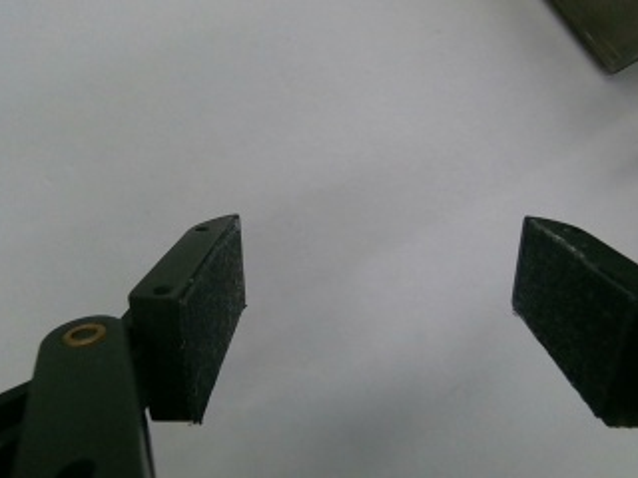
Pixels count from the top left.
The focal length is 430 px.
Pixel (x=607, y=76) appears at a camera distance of 0.192 m.
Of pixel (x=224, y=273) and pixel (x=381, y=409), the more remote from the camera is pixel (x=381, y=409).
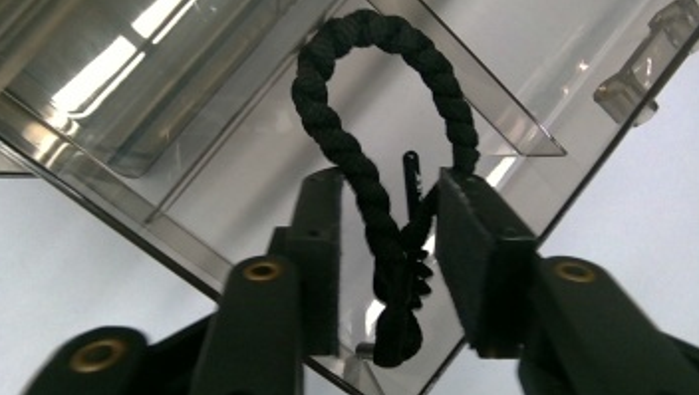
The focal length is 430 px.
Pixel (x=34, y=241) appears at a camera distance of 0.158 m.
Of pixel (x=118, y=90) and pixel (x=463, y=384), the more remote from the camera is pixel (x=463, y=384).
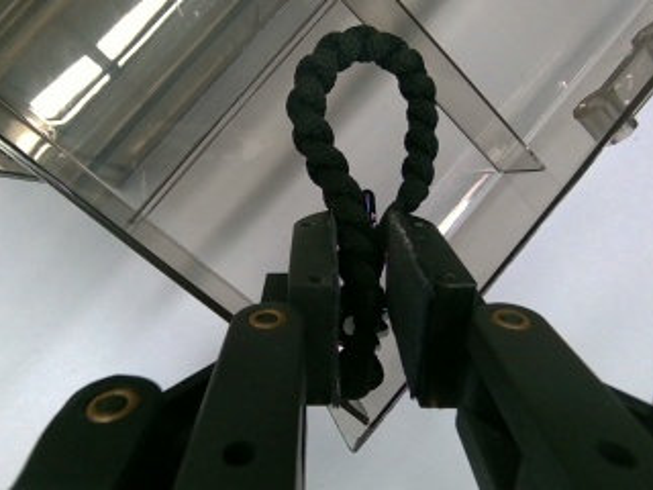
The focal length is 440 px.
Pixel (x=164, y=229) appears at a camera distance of 0.169 m.
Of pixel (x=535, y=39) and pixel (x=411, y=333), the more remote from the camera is pixel (x=535, y=39).
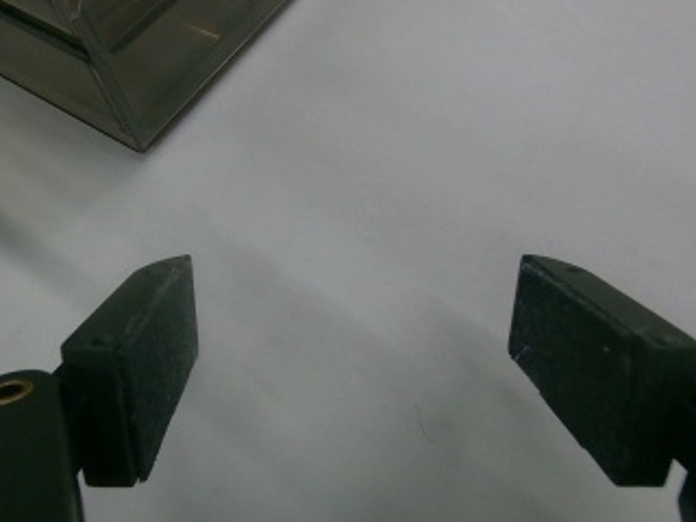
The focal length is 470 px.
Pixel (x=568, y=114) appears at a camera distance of 0.155 m.
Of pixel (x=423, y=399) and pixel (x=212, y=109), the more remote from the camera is pixel (x=212, y=109).
